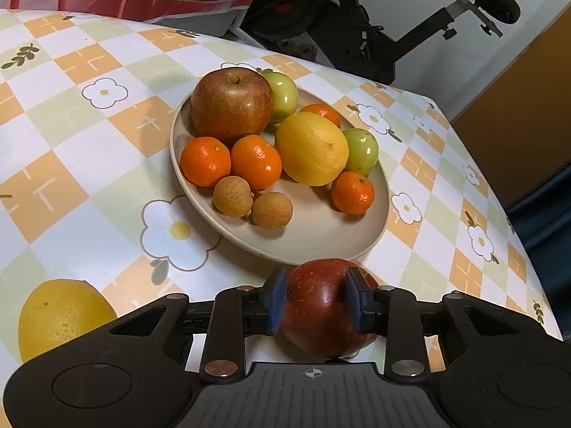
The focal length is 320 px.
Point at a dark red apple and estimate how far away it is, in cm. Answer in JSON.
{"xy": [232, 101], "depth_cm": 21.1}
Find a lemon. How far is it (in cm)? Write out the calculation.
Location: (312, 147)
Opposite edges: (282, 122), (338, 174)
Apparent size = √((338 - 282)² + (174 - 122)²) = 76 px
Real size ≈ 6.0 cm
Distance from the camera = focal length × real size / apparent size = 320 × 6.0 / 76 = 25.3 cm
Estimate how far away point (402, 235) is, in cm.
30.9
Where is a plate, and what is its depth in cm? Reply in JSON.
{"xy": [317, 232], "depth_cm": 25.3}
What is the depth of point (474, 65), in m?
1.18
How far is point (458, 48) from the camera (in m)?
1.17
